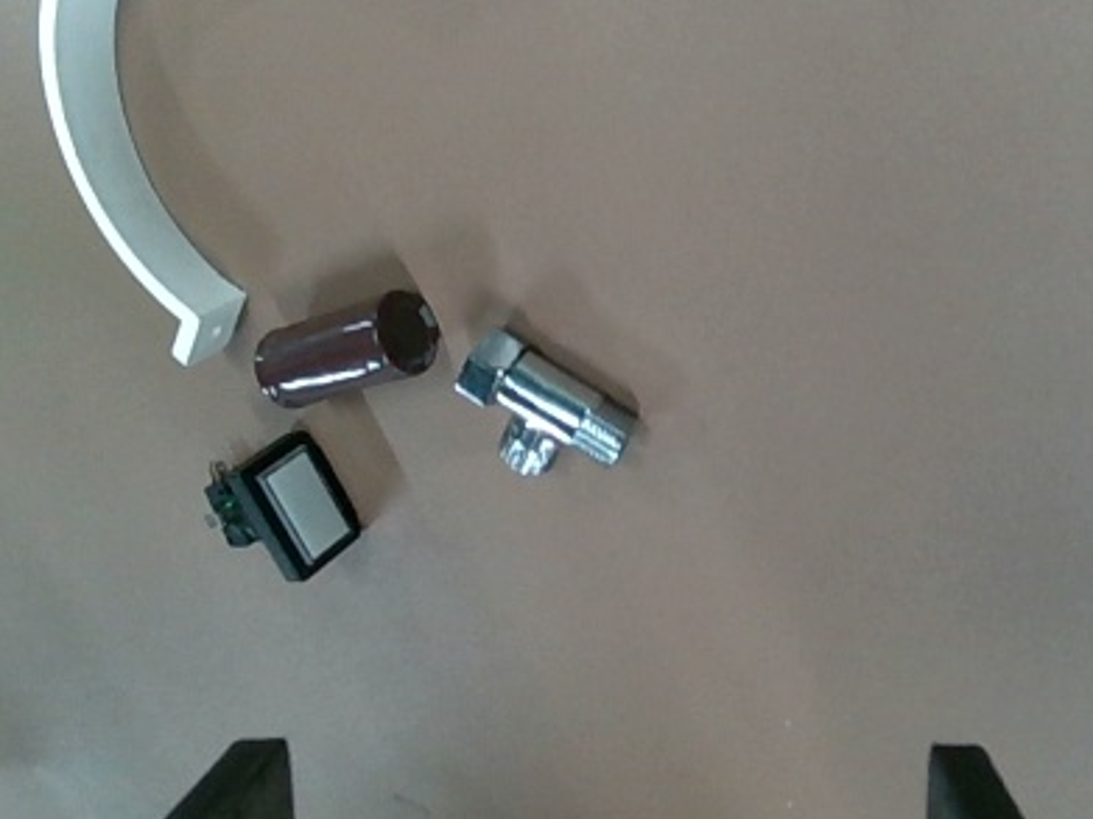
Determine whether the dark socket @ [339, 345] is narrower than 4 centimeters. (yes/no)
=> yes
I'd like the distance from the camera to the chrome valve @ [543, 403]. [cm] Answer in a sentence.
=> From where the picture was taken, the chrome valve @ [543, 403] is about 34.9 centimeters away.
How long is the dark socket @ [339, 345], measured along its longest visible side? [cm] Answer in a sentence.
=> Physically, the dark socket @ [339, 345] is about 6.8 centimeters in length.
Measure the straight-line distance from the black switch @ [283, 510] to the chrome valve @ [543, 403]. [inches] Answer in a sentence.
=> The segment joining the black switch @ [283, 510] and the chrome valve @ [543, 403] has a length of 5.0 inches.
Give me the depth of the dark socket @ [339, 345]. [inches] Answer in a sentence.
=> The dark socket @ [339, 345] has a depth from the camera of 14.1 inches.
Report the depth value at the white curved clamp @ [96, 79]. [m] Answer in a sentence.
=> Along the camera's viewing axis, the white curved clamp @ [96, 79] is 0.368 meters out.
